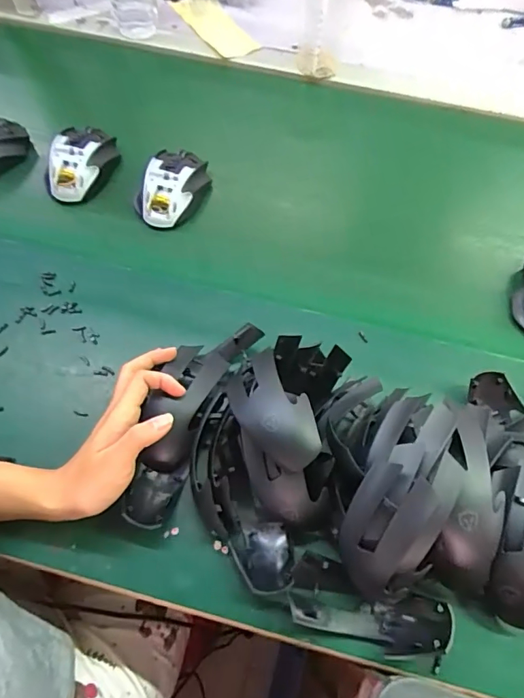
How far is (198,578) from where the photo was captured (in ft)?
1.25

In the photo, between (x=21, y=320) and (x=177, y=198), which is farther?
(x=177, y=198)

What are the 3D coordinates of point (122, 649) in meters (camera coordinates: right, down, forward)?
(-0.148, 0.319, 0.494)

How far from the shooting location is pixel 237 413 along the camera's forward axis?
0.37 m

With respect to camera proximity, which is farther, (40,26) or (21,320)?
(40,26)

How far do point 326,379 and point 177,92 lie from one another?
51.6 centimetres

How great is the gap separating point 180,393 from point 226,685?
2.663 feet

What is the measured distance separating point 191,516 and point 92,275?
28.1cm

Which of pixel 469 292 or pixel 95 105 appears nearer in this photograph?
pixel 469 292

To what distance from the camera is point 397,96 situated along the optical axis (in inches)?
27.14

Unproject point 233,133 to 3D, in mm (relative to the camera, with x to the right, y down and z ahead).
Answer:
(-40, -303, 654)

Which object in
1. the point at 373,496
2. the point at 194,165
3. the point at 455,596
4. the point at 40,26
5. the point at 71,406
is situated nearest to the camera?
the point at 373,496

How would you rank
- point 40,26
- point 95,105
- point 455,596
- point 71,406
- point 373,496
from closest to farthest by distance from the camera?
point 373,496
point 455,596
point 71,406
point 95,105
point 40,26

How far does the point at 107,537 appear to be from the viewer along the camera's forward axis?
0.39 m

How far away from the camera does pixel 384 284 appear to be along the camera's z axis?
551 millimetres

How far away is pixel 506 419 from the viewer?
0.44 metres

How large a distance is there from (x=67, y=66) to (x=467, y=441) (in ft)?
2.49

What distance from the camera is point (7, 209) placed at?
0.56m

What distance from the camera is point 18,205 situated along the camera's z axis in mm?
570

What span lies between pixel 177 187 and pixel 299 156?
0.663ft

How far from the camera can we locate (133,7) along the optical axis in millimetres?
685

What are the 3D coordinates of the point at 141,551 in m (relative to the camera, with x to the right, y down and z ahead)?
(-0.099, 0.167, 0.385)

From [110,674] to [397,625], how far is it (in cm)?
31.2
